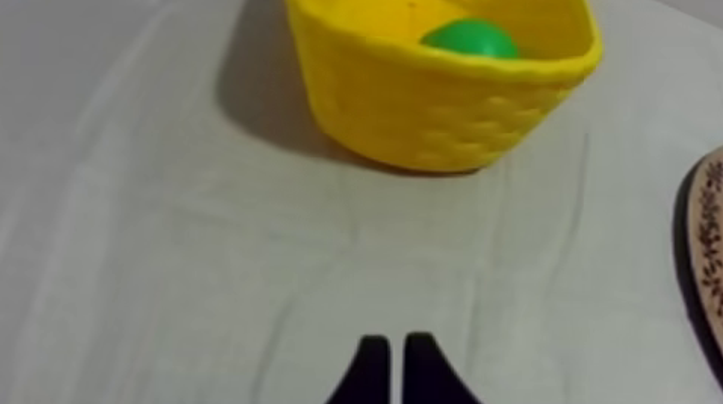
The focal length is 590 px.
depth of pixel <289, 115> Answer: 40.5 cm.
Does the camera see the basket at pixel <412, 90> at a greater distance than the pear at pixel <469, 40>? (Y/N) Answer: N.
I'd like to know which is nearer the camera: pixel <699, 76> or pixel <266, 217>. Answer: Pixel <266, 217>.
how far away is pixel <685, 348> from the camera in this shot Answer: 33.9 cm.
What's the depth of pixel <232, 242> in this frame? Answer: 33.8 cm.
